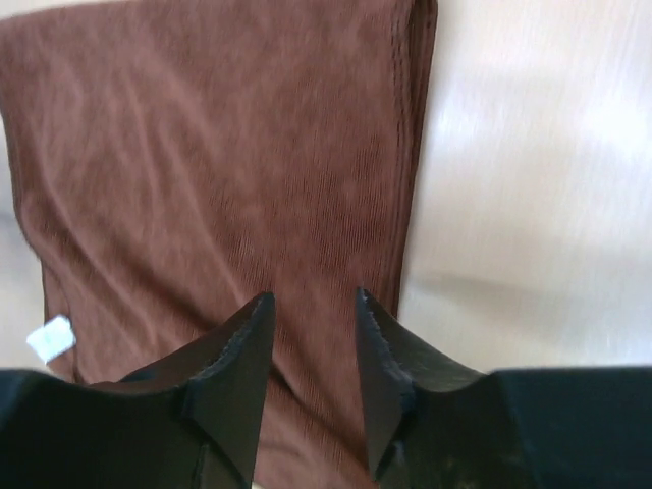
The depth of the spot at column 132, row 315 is 28.2 centimetres.
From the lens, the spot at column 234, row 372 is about 8.2 centimetres away.
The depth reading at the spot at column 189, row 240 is 24.3 centimetres.
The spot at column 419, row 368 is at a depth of 7.7 centimetres.
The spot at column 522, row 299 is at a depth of 16.3 centimetres.
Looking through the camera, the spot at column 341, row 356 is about 20.6 centimetres away.
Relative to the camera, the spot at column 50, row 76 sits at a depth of 27.8 centimetres.
